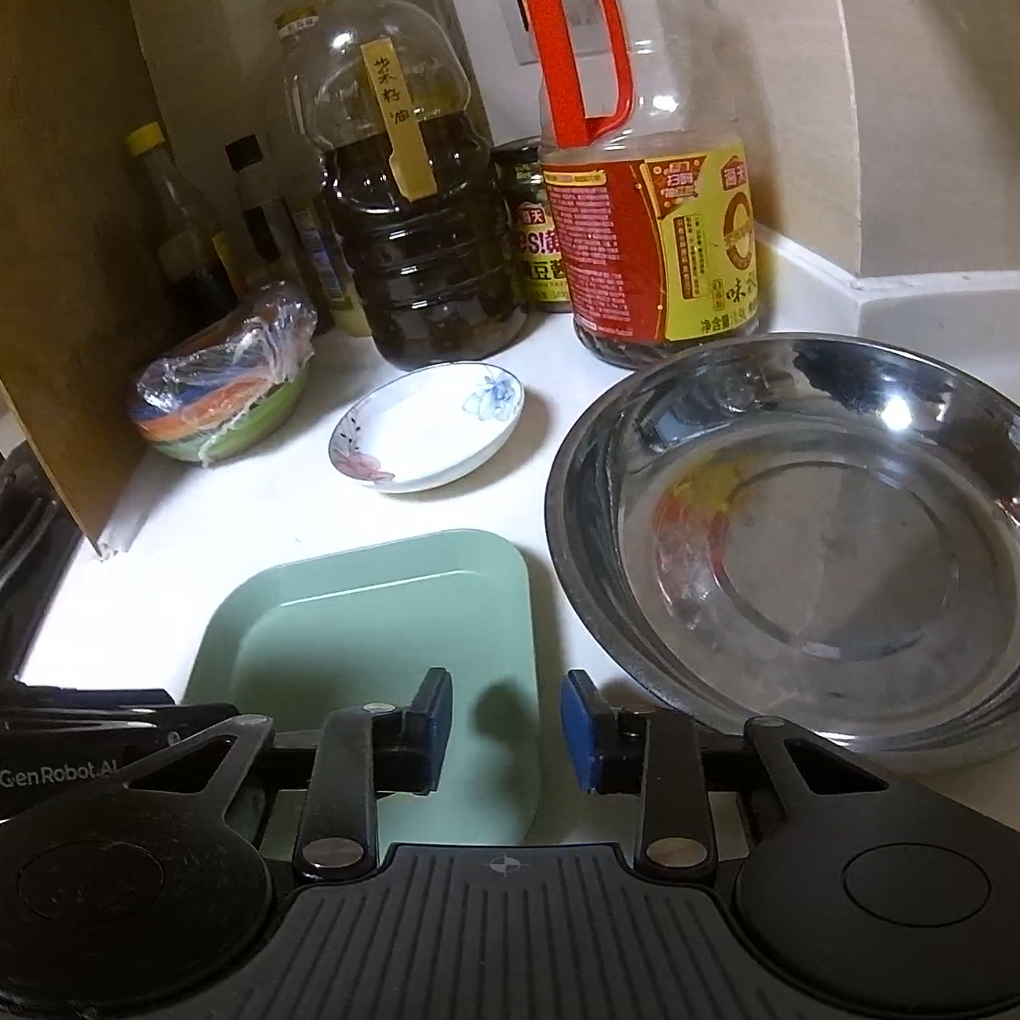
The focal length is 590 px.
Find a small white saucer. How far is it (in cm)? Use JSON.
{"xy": [424, 430], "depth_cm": 31.9}
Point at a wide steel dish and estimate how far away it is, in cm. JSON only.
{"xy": [829, 533], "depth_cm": 19.8}
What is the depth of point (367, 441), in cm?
31.1
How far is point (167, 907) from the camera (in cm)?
4.3
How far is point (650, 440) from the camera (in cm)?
23.2
